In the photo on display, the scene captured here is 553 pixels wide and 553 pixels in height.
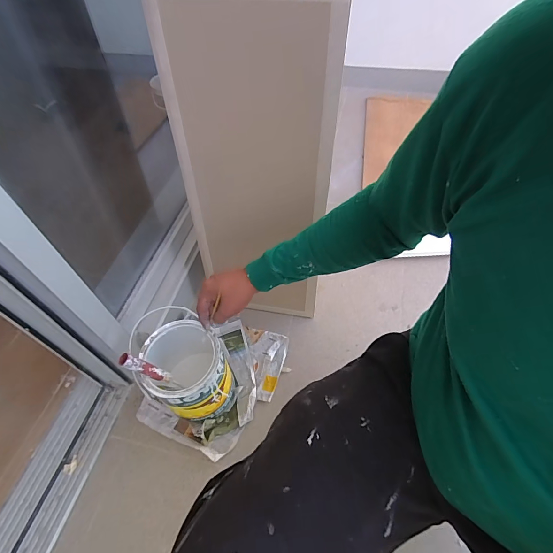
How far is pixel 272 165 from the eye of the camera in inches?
29.84

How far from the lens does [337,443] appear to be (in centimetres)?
35.1

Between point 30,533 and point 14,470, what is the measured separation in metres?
0.135

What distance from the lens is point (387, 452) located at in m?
0.354

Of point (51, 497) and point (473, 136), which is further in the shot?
point (51, 497)

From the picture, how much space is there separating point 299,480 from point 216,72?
2.023 feet

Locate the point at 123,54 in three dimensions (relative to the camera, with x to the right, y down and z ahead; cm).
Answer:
(-87.3, -126.3, 188.7)

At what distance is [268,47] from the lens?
1.750ft

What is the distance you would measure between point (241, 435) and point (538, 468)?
2.035ft

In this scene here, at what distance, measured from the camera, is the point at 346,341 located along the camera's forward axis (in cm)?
90.0

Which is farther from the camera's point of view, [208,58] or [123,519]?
[123,519]

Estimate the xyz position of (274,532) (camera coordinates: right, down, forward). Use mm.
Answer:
(-1, 222, 287)

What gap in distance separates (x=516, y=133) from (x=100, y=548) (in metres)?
0.918

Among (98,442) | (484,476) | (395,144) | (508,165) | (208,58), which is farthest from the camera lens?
(395,144)

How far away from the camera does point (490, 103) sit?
7.73 inches

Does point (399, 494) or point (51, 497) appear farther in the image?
point (51, 497)

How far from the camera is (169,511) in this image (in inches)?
27.18

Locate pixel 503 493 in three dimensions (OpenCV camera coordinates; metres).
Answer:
(0.191, 0.183, 0.279)

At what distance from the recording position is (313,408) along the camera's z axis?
1.258 ft

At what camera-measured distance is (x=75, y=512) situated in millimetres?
694

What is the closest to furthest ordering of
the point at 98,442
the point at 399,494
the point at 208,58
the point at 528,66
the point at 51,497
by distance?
the point at 528,66, the point at 399,494, the point at 208,58, the point at 51,497, the point at 98,442

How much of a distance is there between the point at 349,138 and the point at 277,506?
58.72 inches

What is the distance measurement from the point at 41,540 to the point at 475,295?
908 mm
